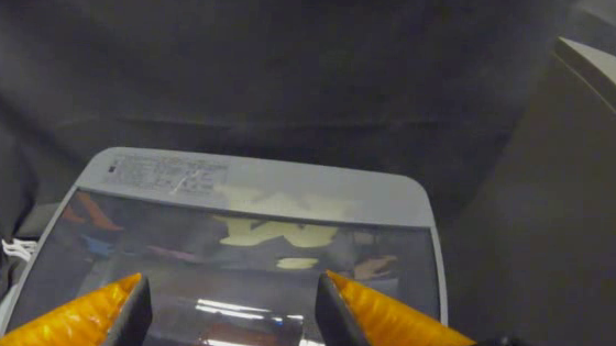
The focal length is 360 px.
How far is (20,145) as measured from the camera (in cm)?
66.4

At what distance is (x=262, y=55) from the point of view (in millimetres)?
541

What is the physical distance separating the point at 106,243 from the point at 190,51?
1.278ft

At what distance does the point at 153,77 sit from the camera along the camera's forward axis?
554mm

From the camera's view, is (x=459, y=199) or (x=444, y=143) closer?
(x=444, y=143)

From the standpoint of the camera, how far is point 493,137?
2.523 ft

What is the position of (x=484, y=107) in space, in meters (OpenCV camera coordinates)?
(0.389, -0.150, 0.687)

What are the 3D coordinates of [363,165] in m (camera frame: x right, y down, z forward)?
(0.129, -0.019, 0.811)

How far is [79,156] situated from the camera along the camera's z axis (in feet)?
2.34

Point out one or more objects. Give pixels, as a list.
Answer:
- washing machine lid (231,259)

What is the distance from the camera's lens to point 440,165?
0.83m

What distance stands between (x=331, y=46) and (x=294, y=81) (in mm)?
100

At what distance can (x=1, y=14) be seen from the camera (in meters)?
0.38

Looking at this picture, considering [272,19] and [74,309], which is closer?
[74,309]

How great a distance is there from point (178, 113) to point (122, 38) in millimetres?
203

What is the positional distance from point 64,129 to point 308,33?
0.56 meters

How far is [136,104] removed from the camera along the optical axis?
60.4cm

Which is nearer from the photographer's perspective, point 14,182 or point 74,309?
point 74,309
